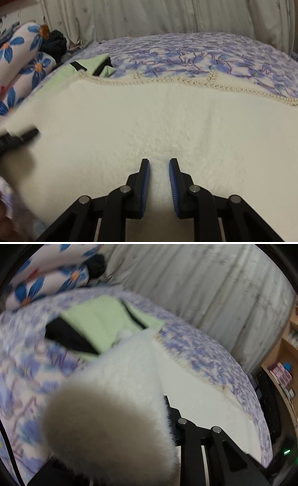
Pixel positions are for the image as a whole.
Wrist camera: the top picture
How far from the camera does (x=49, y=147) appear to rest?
0.166 meters

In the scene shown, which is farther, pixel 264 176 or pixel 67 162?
pixel 67 162

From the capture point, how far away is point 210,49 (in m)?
0.436

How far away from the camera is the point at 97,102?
0.223 metres

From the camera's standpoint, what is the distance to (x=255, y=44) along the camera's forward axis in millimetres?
529

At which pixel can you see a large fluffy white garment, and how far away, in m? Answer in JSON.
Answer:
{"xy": [158, 125], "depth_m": 0.161}

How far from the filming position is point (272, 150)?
0.363 ft

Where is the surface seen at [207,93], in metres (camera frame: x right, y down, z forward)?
(0.089, -0.043, 0.192)

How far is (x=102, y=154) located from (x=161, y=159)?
0.069 metres

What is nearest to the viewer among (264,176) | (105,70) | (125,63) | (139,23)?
(264,176)

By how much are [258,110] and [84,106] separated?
0.938ft

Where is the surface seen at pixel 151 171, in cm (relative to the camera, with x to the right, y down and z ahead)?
(0.2, 4.8, 12.6)

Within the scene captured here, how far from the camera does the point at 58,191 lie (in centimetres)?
11.8

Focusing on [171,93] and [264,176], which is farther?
[171,93]

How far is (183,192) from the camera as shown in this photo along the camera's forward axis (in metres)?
0.074

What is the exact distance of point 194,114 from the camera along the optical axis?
0.536 feet

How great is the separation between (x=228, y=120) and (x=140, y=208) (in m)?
0.144

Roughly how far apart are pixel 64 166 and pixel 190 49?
50.5cm
